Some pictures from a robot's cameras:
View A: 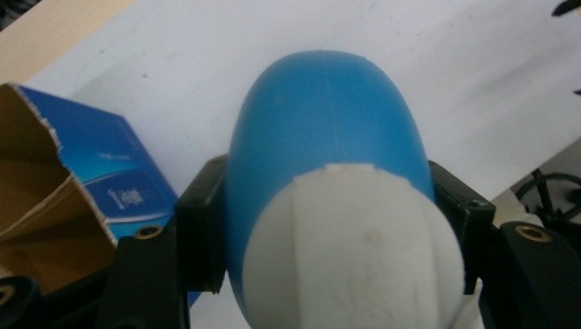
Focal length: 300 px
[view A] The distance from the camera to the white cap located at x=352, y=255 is 5 centimetres.
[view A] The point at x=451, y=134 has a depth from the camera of 39 centimetres.
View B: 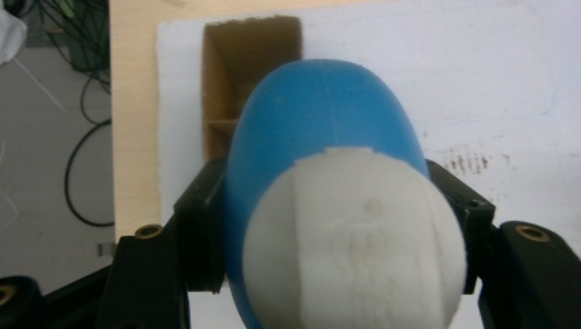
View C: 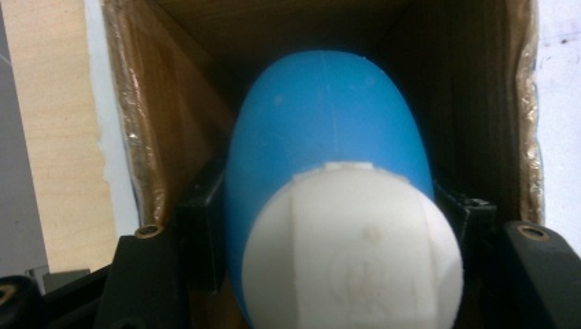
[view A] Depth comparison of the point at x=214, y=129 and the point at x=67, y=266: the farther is the point at x=214, y=129.
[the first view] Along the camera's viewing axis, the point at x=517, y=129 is 39 centimetres out.
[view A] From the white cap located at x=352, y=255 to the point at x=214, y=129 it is 37 centimetres.
